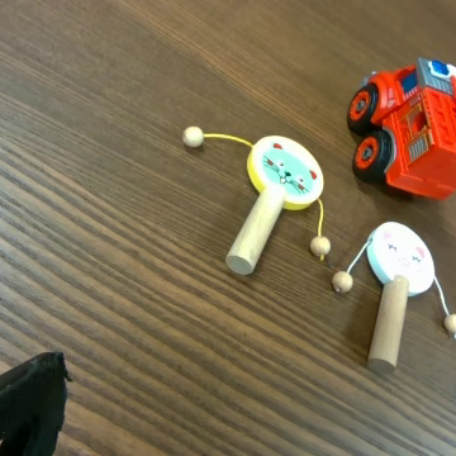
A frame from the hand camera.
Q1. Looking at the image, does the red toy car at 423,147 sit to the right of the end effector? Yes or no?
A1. yes

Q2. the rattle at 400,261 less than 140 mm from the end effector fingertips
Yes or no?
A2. no

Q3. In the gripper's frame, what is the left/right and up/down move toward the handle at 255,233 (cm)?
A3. 0.5 cm to the left and 2.3 cm down

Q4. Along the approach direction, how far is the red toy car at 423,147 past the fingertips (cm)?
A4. about 16.7 cm

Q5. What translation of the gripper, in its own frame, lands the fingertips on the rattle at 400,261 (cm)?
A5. 8.6 cm to the right, 6.1 cm down and 15.3 cm forward

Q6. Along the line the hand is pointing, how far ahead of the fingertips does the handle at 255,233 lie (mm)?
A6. about 118 mm

